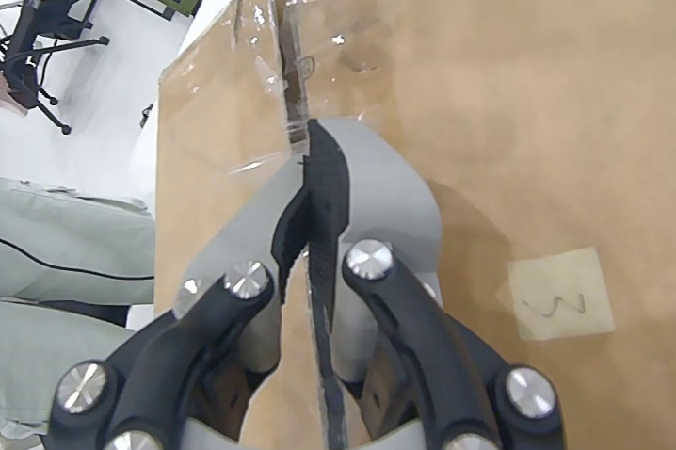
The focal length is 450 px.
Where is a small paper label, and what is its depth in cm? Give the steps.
Location: (561, 294)
Endpoints: (512, 305), (606, 288)
Apparent size = √((606 - 512)² + (305 - 288)²) = 96 px
Physical size ≈ 2.1 cm
Depth = focal length · physical size / apparent size = 450 · 2.1 / 96 = 9.8 cm
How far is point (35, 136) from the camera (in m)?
2.98
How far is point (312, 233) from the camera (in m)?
0.11
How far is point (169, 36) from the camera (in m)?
2.12
